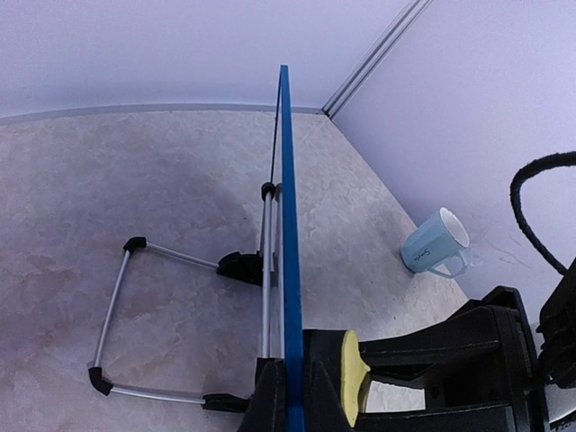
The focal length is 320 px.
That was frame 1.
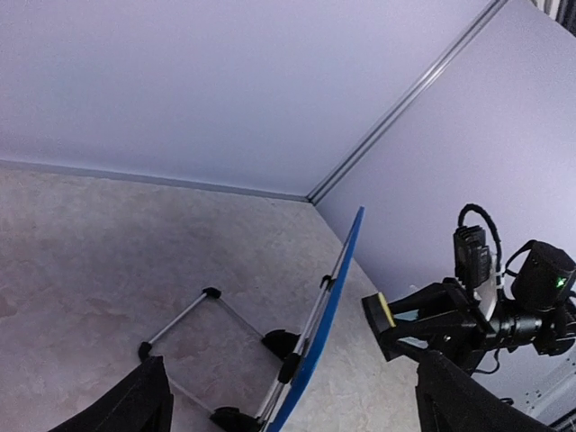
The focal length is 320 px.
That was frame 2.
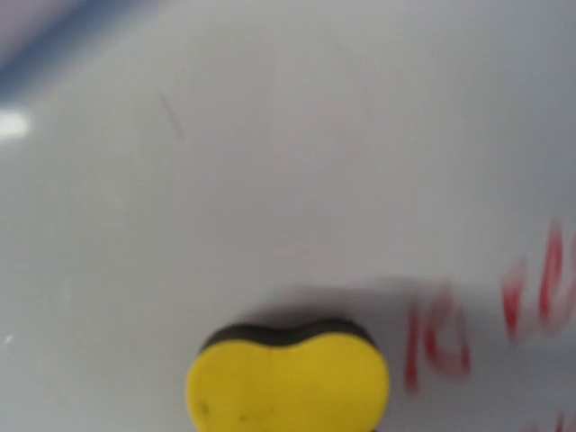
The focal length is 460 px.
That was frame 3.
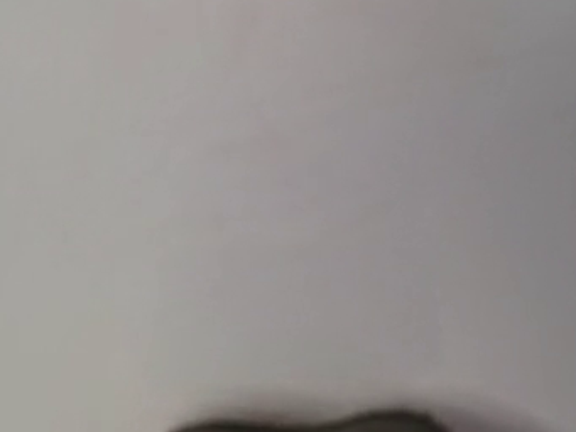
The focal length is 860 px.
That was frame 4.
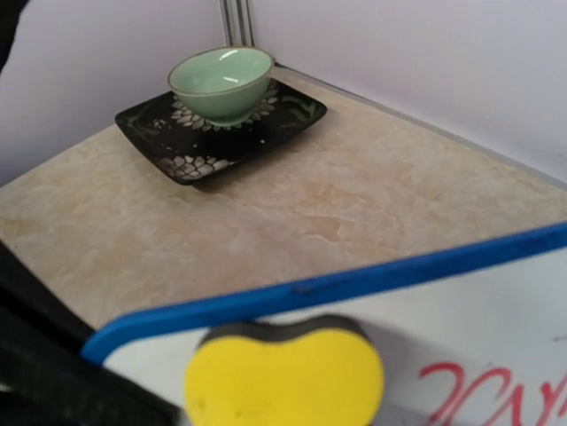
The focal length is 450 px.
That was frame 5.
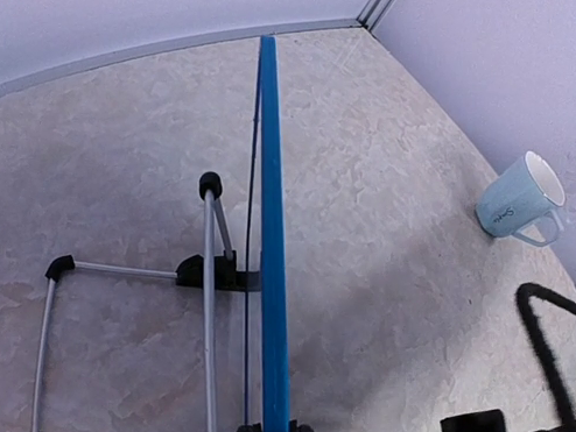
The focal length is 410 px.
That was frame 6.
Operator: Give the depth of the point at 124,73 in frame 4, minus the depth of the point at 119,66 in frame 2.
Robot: -240 mm.
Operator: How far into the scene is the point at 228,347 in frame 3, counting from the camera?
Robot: 81 mm.
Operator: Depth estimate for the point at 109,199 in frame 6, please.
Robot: 325 mm.
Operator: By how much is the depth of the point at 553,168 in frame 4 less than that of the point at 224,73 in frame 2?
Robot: 351 mm.
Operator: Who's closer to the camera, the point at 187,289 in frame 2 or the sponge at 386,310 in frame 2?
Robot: The sponge at 386,310 in frame 2.
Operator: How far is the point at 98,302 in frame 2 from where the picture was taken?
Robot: 282 mm.
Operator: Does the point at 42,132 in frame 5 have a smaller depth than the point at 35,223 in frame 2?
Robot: No.
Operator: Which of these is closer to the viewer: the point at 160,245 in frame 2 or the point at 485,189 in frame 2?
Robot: The point at 160,245 in frame 2.
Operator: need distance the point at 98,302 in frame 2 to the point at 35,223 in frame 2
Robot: 119 mm.
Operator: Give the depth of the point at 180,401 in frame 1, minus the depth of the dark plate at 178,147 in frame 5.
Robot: -259 mm.
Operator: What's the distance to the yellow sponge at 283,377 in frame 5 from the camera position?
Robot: 77 mm.
